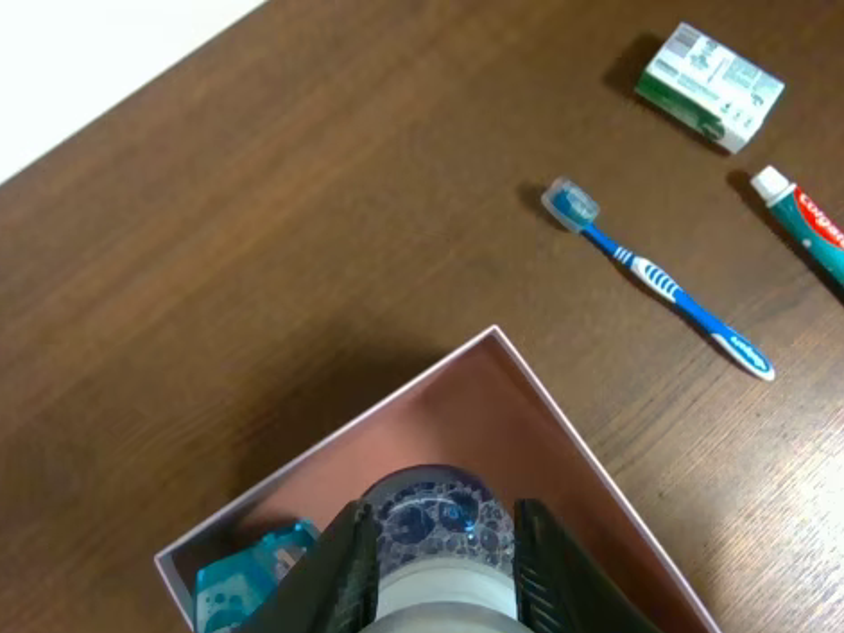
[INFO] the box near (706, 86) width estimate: 5.9 centimeters.
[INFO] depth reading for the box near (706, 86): 39.7 centimeters.
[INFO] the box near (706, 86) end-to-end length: 8.5 centimeters.
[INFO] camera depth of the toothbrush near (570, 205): 38.5 centimeters.
